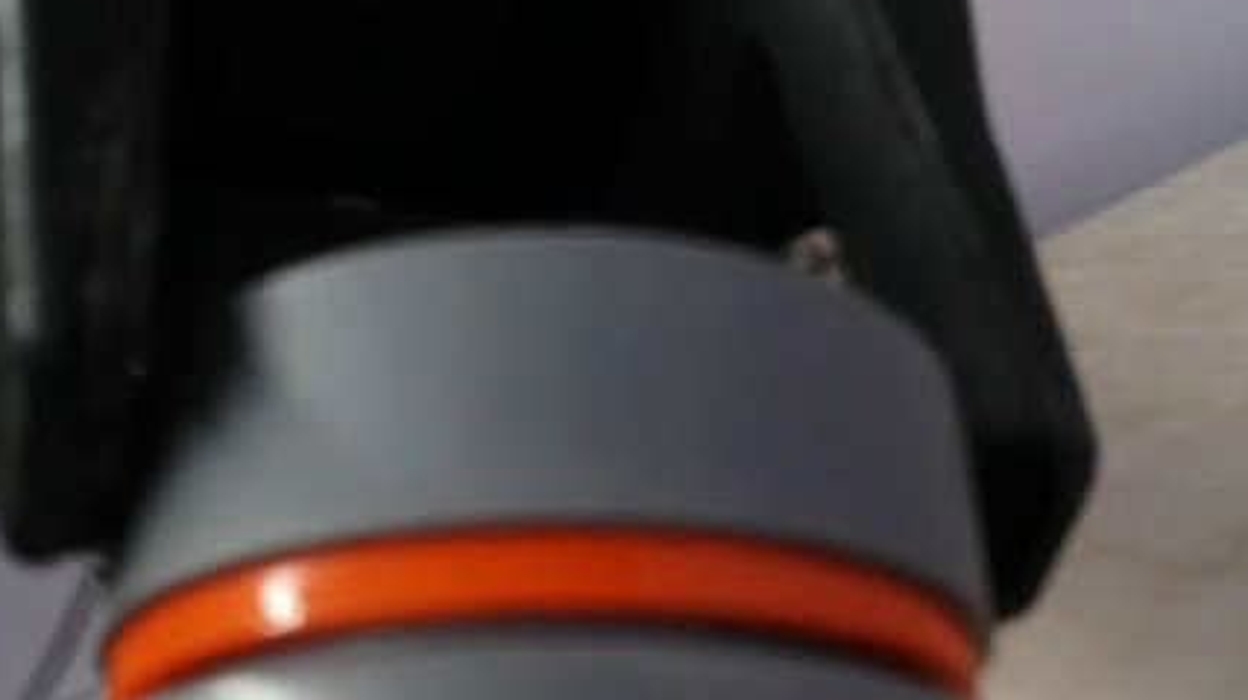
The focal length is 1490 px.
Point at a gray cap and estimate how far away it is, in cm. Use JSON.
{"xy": [464, 382], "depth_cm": 6.2}
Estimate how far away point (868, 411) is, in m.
0.066
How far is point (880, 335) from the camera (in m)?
0.069
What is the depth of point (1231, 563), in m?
0.486
